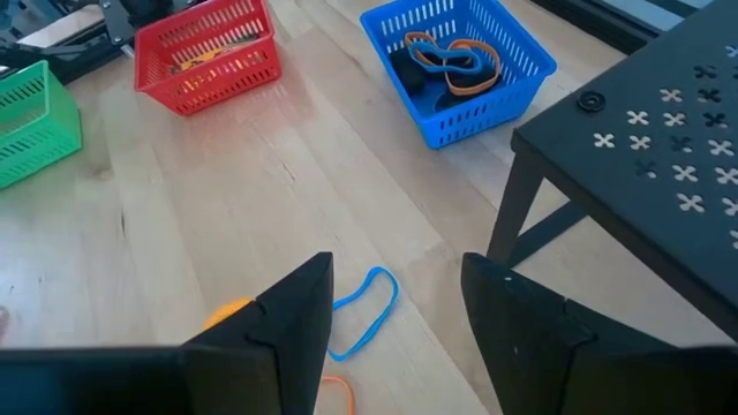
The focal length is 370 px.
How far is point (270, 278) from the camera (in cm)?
30.3
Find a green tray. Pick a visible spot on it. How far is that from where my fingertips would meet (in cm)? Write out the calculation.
Where the fingertips would meet: pixel (403, 268), depth ≈ 10.9 cm
Green tray: pixel (52, 107), depth ≈ 39.8 cm
Ahead = object depth - fingertip depth = 39.8 - 10.9 = 28.9 cm
Right of the fingertips ≈ -34.9 cm
Down from the fingertips ≈ -12.3 cm
Distance = sqrt(ahead^2 + right^2 + down^2) = sqrt(28.9^2 + (-34.9)^2 + (-12.3)^2) = 47.0 cm
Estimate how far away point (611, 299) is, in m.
0.24
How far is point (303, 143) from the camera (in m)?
0.37
